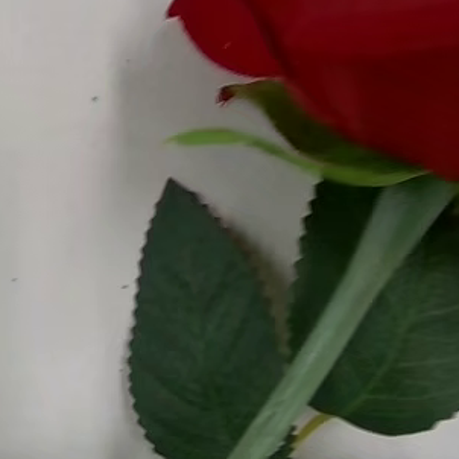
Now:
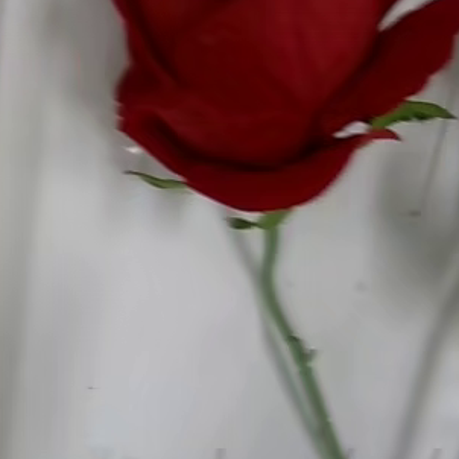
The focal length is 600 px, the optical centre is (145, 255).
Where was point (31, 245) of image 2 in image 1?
out of view
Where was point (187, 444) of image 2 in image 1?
out of view
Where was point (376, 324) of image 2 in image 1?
out of view
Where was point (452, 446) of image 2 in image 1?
out of view
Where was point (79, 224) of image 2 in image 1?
out of view
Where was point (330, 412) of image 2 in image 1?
out of view
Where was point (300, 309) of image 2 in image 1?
out of view
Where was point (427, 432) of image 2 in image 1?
out of view
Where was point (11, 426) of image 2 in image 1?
out of view
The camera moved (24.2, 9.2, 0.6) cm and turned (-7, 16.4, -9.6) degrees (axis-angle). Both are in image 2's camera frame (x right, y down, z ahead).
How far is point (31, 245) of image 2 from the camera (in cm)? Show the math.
In image 1: out of view, so can't triangulate
Depth by eye ~ 19.7 cm
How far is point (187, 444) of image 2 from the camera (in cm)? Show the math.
In image 1: out of view, so can't triangulate
Depth by eye ~ 23.4 cm
